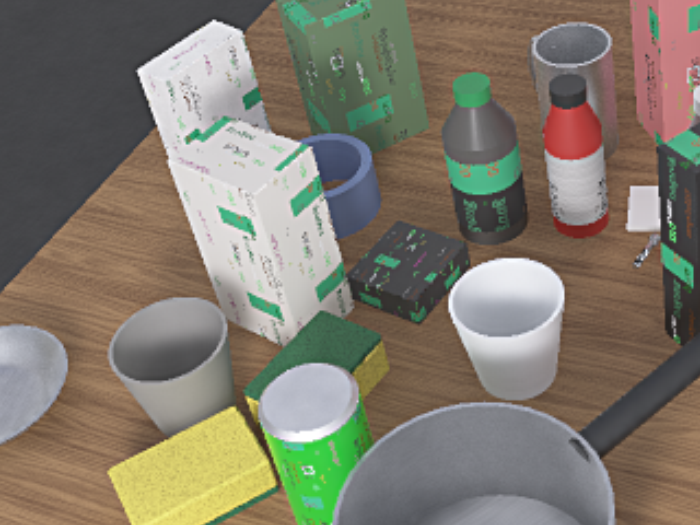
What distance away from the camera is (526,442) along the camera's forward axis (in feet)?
2.720

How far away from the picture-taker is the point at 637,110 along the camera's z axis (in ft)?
3.764

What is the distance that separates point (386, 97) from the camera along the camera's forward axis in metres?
1.166

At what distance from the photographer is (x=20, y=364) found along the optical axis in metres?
1.069

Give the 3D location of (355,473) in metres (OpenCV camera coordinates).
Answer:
(0.004, 0.132, 0.800)

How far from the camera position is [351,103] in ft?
3.782

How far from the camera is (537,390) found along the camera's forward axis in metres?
0.934

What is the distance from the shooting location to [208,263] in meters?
1.023

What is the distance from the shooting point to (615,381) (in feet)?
3.061

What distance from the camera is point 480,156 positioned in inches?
39.62
